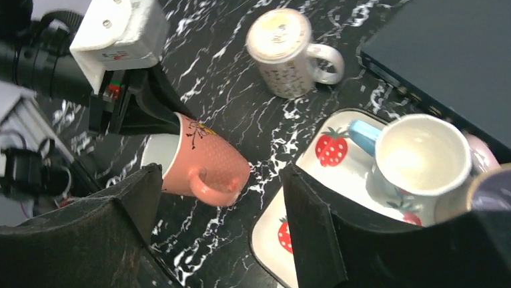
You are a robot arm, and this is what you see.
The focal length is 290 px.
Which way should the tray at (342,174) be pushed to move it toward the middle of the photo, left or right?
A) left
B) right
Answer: A
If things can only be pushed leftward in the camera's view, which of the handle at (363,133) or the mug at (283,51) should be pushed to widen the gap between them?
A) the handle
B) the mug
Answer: B
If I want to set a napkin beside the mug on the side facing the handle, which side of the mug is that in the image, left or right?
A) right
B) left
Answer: A
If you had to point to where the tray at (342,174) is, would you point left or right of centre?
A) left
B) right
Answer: B
